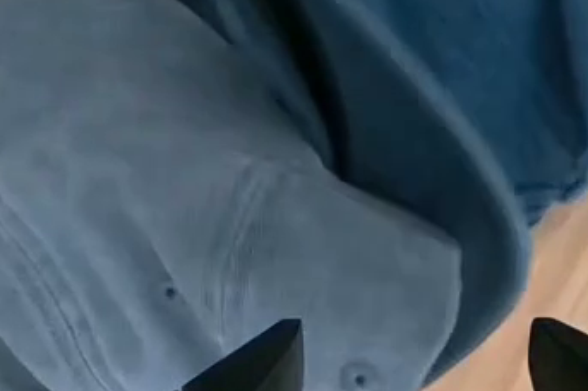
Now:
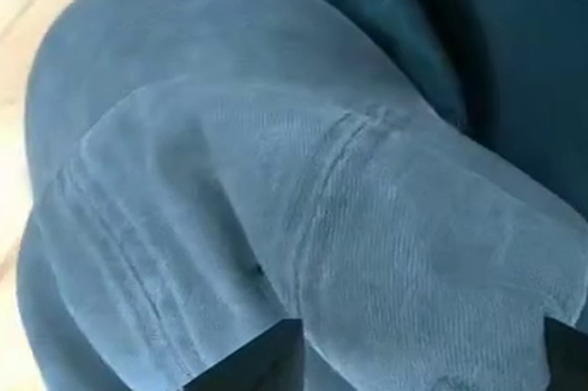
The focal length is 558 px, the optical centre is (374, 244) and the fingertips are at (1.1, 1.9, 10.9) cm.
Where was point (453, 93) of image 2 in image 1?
[324, 142]
